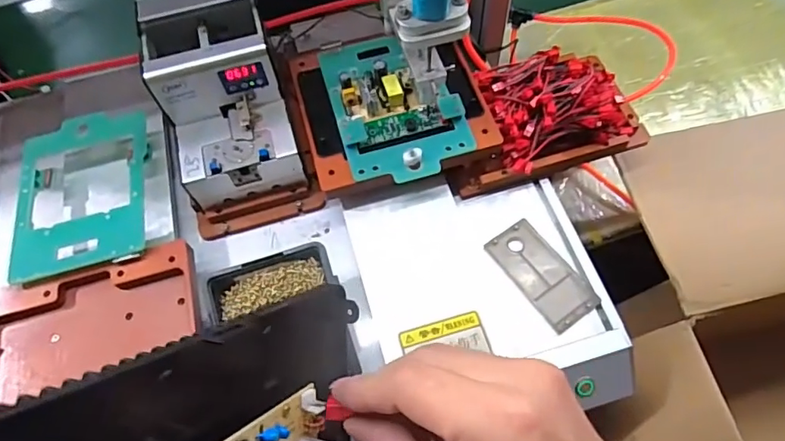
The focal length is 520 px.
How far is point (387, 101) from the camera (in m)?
0.548
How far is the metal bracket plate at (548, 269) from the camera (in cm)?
54.7
